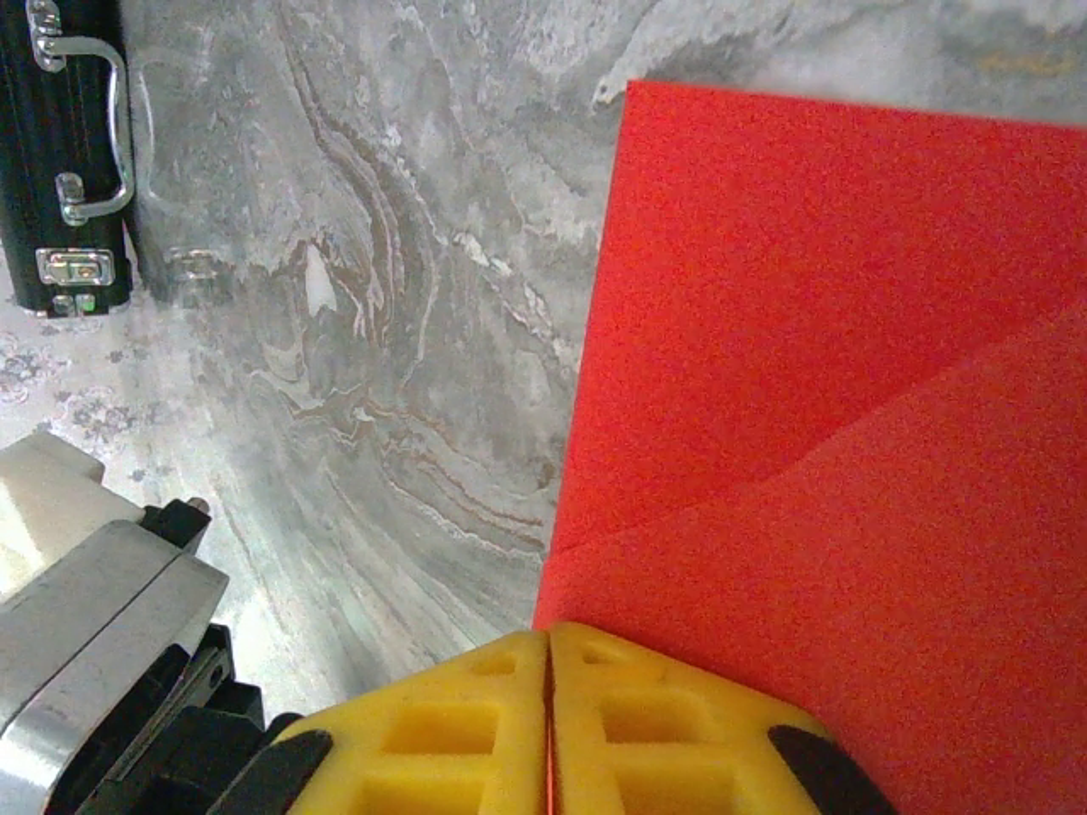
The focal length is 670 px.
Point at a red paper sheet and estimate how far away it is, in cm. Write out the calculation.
Location: (824, 500)
Edge pixels: (811, 711), (878, 108)
Size in pixels = sqrt((878 - 811)^2 + (711 - 108)^2) = 607 px
True size ≈ 5.5 cm
Distance from the camera = focal length * true size / size in pixels = 670 * 5.5 / 607 = 6.1 cm
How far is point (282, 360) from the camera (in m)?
0.206
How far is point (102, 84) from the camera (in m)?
0.357
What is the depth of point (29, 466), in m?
0.126
